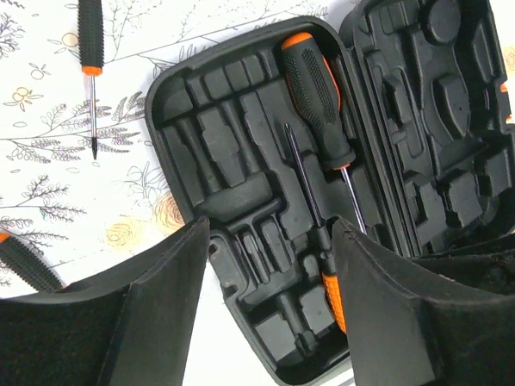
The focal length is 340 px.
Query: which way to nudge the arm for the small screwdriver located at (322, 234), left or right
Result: right
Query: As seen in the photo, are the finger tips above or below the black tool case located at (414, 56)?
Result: below
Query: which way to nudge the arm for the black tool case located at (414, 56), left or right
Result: right
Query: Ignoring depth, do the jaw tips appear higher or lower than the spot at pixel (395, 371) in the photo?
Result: higher
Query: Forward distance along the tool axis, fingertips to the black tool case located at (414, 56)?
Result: about 0.168m
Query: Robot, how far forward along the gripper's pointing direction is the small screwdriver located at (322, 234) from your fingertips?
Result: about 0.050m
